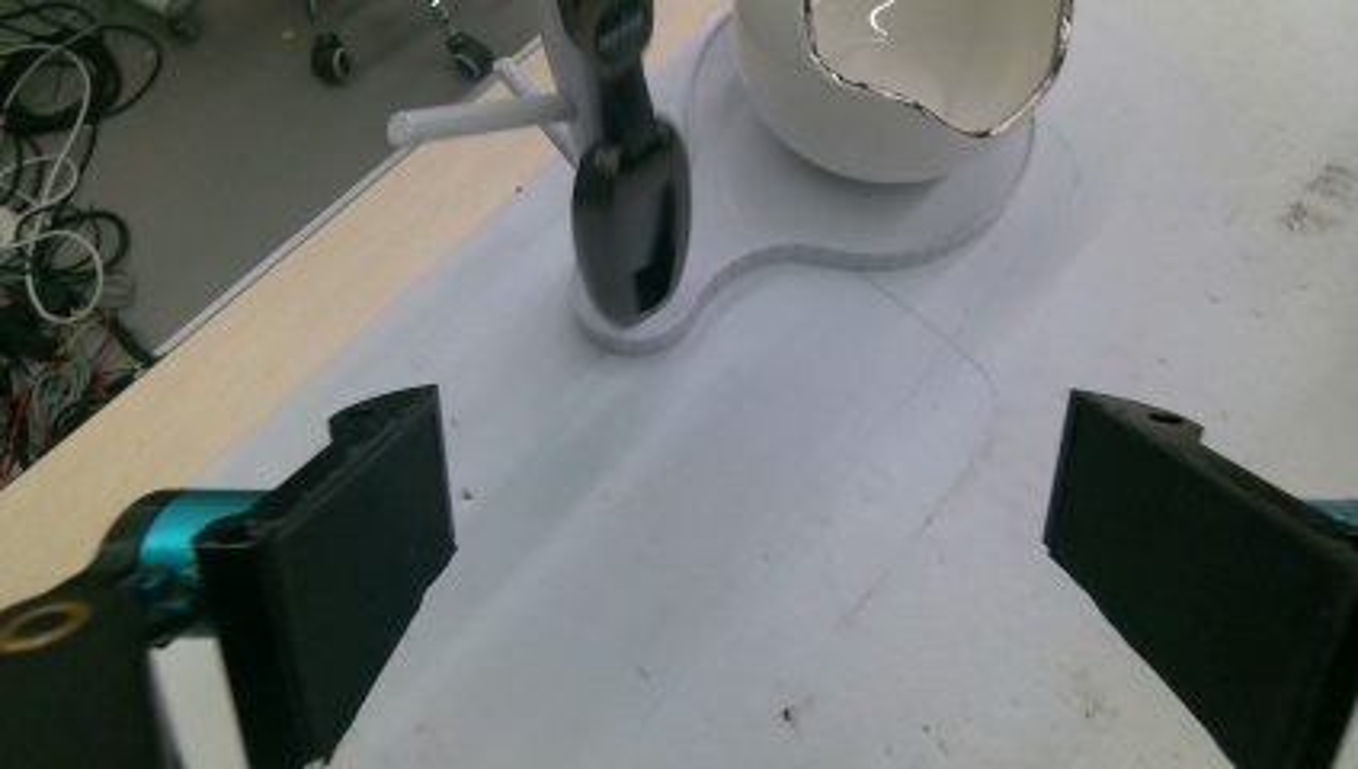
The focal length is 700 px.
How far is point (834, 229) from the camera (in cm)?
31.3
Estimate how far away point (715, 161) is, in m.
0.33
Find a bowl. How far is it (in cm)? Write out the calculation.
Location: (879, 110)
Edges: (751, 91), (1045, 91)
Apparent size = 1045 − 751 = 294 px
Physical size ≈ 11.5 cm
Depth = focal length × physical size / apparent size = 700 × 11.5 / 294 = 27.4 cm
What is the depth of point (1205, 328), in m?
0.31
